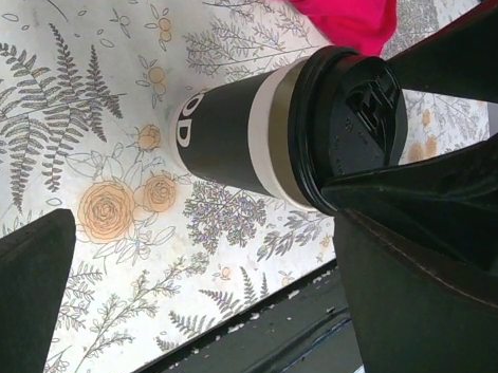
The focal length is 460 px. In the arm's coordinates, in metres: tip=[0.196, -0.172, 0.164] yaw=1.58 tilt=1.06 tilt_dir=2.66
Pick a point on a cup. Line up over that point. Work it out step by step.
Cup: at (298, 125)
Where the gripper would land: (41, 188)
Error right in the picture: about 0.075 m
Error up in the picture: about 0.034 m
Picture right, in the arm's axes = (cos(yaw), sin(yaw)) = (cos(1.58), sin(1.58)) = (-0.009, 1.000)
Picture up, in the arm's axes = (-sin(yaw), cos(yaw)) = (-1.000, -0.009)
Move = error right * picture right + error up * picture up = 0.075 * (-0.009, 1.000) + 0.034 * (-1.000, -0.009) = (-0.035, 0.075) m
New position = tip + move = (0.196, -0.172) + (-0.035, 0.075) = (0.161, -0.097) m
Length of the move = sqrt((-0.035)^2 + 0.075^2) = 0.083 m
Already lined up (within 0.02 m)? 0.083 >= 0.02, so no
